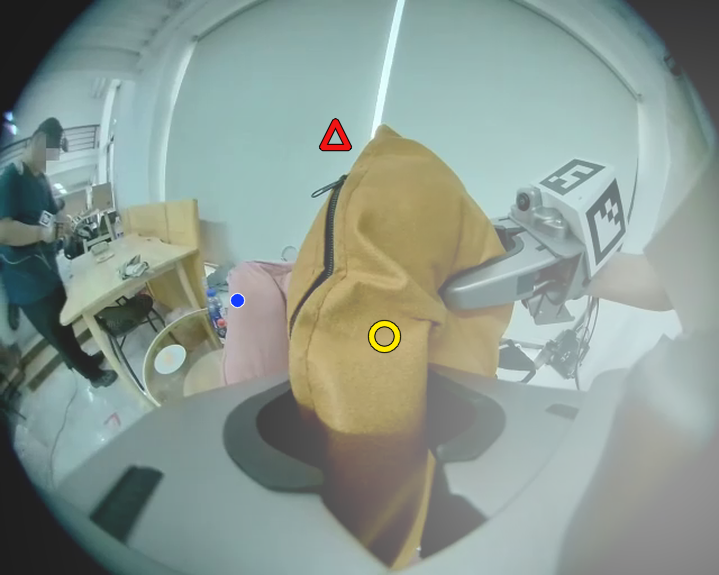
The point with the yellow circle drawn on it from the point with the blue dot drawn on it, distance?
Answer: The real-world distance between the point with the yellow circle drawn on it and the point with the blue dot drawn on it is approximately 372mm.
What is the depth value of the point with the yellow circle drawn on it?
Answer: The camera is separated from the point with the yellow circle drawn on it by 86mm.
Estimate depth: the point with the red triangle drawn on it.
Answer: The point with the red triangle drawn on it appears at a camera distance of 606mm.
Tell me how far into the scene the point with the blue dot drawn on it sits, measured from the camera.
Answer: The distance between the lens and the point with the blue dot drawn on it is 324mm.
